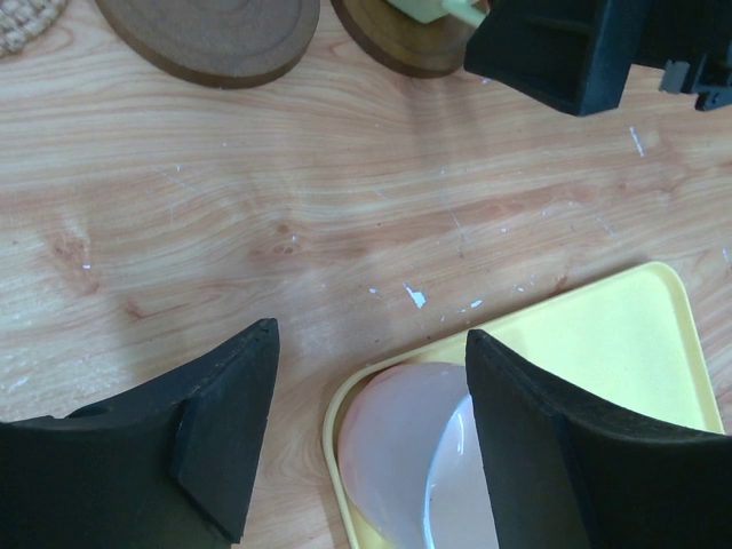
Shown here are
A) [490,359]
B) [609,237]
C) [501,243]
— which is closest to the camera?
[490,359]

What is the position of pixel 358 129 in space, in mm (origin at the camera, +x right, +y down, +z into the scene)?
(-8, -84, 253)

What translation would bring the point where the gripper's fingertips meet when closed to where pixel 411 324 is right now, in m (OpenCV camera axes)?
(0.022, 0.007, 0.104)

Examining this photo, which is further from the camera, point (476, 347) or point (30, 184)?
point (30, 184)

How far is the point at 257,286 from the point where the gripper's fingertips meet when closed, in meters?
0.09

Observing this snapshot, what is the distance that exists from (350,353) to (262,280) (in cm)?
5.9

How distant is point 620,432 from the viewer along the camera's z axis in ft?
0.21

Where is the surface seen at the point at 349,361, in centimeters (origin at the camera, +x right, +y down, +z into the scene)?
(-1.2, 4.4, 23.4)

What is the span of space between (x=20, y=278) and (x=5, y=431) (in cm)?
17.3

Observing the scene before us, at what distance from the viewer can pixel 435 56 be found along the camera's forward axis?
0.27 metres

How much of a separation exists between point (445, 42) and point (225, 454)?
0.880ft

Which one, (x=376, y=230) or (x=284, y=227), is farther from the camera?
(x=376, y=230)

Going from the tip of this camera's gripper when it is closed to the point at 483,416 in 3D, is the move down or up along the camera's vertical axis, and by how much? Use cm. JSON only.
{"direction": "down", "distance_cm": 2.0}

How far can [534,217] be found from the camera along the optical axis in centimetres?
30.4

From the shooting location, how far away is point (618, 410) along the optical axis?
8.2cm

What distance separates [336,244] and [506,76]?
11.4cm

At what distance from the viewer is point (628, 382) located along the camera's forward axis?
0.32 metres

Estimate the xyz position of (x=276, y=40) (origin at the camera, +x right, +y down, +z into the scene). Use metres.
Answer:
(-0.049, -0.121, 0.226)

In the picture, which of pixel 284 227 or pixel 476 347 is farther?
pixel 284 227

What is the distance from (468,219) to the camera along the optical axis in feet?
0.92

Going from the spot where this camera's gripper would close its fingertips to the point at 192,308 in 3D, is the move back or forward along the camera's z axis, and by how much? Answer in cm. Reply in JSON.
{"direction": "forward", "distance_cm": 5.5}

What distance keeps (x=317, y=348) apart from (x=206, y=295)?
2.35 inches

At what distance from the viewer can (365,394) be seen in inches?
8.43

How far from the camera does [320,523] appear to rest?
0.713 ft

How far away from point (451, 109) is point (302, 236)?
0.436ft

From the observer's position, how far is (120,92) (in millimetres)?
201

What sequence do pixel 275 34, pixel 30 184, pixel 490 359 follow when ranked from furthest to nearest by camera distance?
pixel 275 34
pixel 30 184
pixel 490 359
